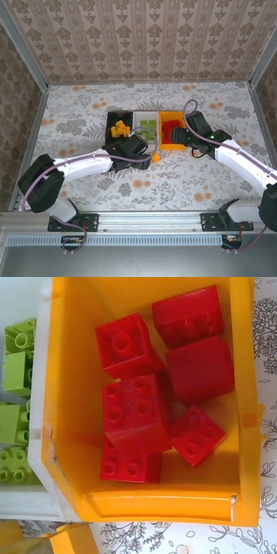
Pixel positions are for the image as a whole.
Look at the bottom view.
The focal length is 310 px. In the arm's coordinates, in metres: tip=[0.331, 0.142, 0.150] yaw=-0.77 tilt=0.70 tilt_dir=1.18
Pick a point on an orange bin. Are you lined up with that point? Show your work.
Orange bin: at (161, 508)
Going straight down, the gripper lands at: (215, 522)
Gap right in the image: about -0.033 m
Gap up in the image: about 0.008 m
Image right, in the arm's axes = (cos(yaw), sin(yaw)) = (cos(-0.77), sin(-0.77)) = (0.718, -0.696)
Image up, in the arm's axes = (-sin(yaw), cos(yaw)) = (0.696, 0.718)
Move = gap right * image right + gap up * image up = -0.033 * (0.718, -0.696) + 0.008 * (0.696, 0.718) = (-0.018, 0.029) m
New position = tip + move = (0.331, 0.142) + (-0.018, 0.029) = (0.313, 0.171) m
Distance to move = sqrt((-0.018)^2 + 0.029^2) = 0.034 m
Lined up (within 0.02 m)? 0.034 >= 0.02, so no
